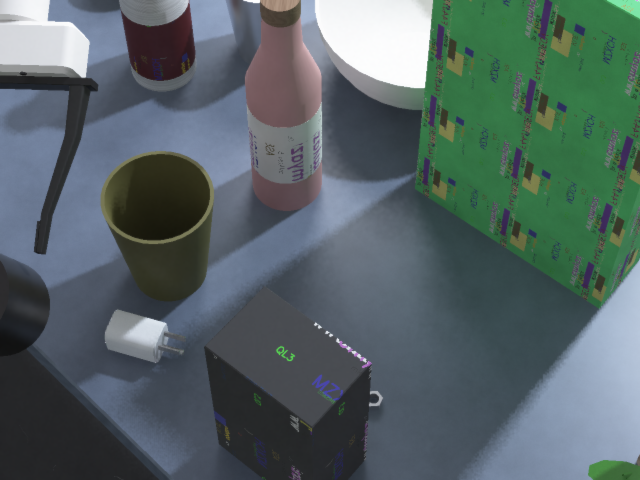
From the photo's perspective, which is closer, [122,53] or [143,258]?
[143,258]

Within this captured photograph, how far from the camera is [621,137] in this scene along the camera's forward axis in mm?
941

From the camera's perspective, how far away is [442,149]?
110.3 centimetres

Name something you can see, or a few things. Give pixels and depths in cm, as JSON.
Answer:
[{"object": "box", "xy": [288, 393], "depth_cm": 89.3}, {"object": "cup", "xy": [161, 212], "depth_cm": 111.5}]

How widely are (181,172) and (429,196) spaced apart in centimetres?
22.3

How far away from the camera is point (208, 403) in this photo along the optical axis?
1.062 m

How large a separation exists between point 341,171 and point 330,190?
2.2 centimetres

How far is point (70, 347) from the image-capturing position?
109.0cm

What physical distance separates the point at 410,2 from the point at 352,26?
64mm

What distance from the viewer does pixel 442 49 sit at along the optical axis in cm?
101.1

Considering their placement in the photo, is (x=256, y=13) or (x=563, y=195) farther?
(x=256, y=13)

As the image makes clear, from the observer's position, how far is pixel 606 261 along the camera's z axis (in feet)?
3.461

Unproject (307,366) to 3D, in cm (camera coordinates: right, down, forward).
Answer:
(-0.8, 8.4, 90.4)

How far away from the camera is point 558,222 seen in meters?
1.063

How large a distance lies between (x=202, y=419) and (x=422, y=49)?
418 mm

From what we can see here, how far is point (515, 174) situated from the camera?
3.469ft

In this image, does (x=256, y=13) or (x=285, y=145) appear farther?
(x=256, y=13)

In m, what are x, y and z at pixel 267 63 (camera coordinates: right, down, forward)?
(-0.040, -0.133, 1.026)
